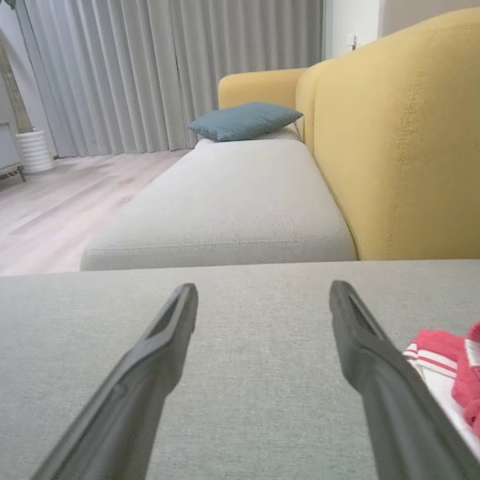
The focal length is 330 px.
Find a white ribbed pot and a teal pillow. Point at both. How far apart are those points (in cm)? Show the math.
White ribbed pot: pixel (37, 159), depth ≈ 300.3 cm
Teal pillow: pixel (256, 119), depth ≈ 162.4 cm
Gap across the image ≈ 206.3 cm
Depth gap = 300.3 - 162.4 = 137.9 cm
Distance = √(gap across the image² + depth gap²) = √(206.3² + 137.9²) = 248.1 cm
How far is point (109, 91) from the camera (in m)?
3.434
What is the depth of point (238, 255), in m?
0.613
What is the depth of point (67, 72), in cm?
336.1
